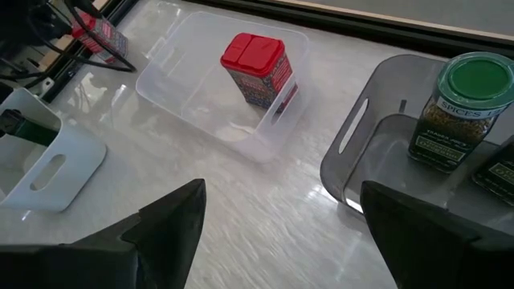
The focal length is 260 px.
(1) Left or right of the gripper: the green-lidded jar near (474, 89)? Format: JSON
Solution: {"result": "right"}
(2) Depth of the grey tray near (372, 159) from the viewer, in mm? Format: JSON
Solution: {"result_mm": 275}
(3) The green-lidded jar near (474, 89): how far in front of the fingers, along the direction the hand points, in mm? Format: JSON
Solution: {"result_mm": 68}
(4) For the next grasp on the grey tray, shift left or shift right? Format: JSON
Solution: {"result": "right"}
